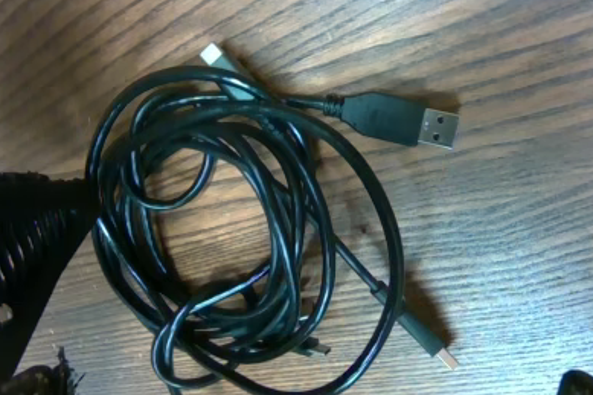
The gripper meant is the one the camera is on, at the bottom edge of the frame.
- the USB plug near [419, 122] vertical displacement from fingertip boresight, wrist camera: up by 2.9 cm
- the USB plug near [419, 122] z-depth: 17.0 cm
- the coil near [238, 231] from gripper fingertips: 13.2 cm
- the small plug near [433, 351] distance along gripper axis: 8.6 cm
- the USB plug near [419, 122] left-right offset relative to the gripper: right by 3.5 cm
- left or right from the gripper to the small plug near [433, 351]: right
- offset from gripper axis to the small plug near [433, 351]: right by 4.7 cm / down by 6.2 cm
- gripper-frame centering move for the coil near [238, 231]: left by 3.5 cm / down by 2.8 cm
